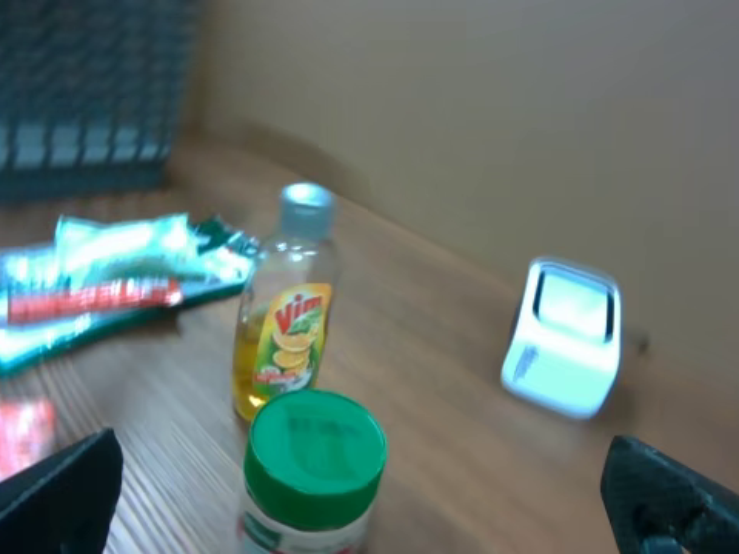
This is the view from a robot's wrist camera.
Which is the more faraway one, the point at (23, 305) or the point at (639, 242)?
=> point at (639, 242)
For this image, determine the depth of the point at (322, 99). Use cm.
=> 82.8
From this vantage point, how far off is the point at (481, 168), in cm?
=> 66.9
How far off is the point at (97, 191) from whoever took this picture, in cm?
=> 62.8
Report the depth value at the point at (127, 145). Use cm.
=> 62.8
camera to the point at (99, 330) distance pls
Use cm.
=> 38.3
